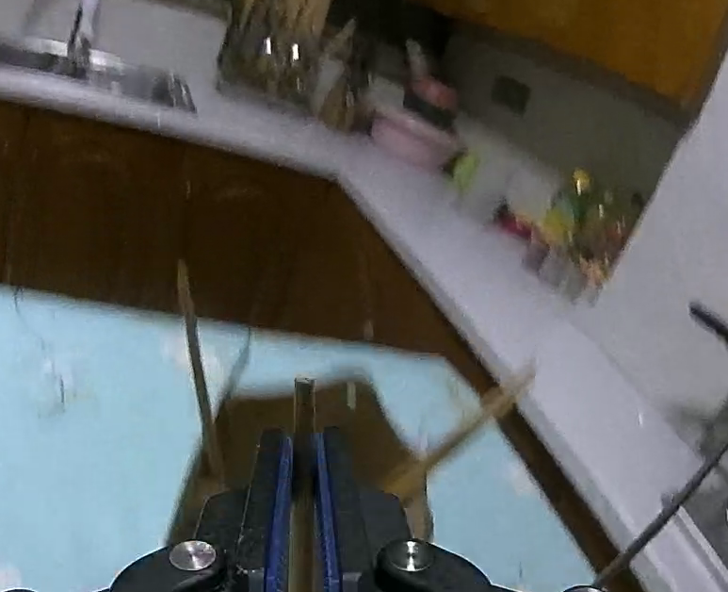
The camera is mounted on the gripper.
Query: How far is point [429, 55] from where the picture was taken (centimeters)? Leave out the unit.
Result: 201
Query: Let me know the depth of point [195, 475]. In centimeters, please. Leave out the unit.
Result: 31
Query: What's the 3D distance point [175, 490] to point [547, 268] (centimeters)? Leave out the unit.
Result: 98
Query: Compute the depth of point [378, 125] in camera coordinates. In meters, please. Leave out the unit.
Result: 1.76
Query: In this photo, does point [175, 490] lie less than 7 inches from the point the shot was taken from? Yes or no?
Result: no
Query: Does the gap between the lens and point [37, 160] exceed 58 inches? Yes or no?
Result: no
